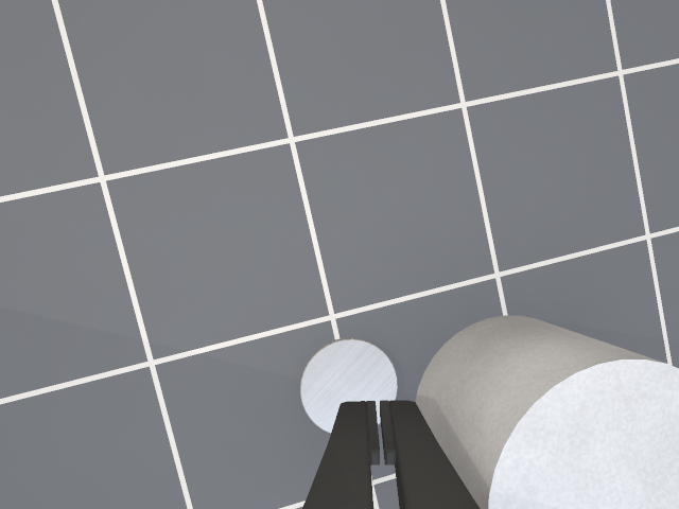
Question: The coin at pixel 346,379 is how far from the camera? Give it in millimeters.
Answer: 124 millimeters

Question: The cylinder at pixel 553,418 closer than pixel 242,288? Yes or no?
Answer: yes

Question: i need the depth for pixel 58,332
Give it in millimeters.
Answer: 115 millimeters

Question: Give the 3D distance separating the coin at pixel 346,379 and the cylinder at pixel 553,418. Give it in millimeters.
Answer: 52 millimeters

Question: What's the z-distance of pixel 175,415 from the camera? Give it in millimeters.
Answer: 120 millimeters

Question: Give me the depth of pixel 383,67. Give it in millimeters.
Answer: 123 millimeters

